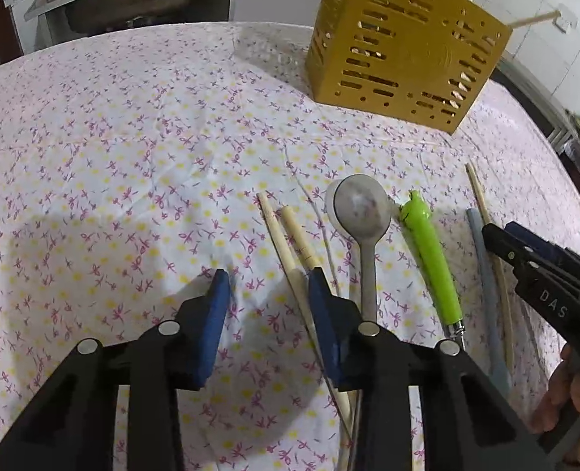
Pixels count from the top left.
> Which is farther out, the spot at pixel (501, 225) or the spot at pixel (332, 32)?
the spot at pixel (501, 225)
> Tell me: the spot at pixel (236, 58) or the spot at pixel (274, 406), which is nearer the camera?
the spot at pixel (274, 406)
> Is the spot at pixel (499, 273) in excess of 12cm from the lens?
yes
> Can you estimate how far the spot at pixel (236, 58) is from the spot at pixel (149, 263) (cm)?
20.0cm
